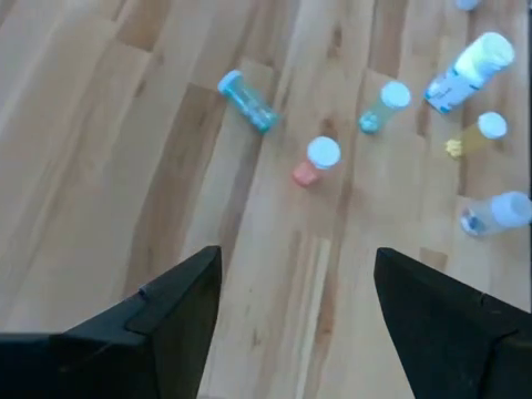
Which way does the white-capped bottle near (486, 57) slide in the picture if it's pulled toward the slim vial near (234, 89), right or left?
Left.
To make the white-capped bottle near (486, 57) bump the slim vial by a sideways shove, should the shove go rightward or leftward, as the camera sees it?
Leftward.
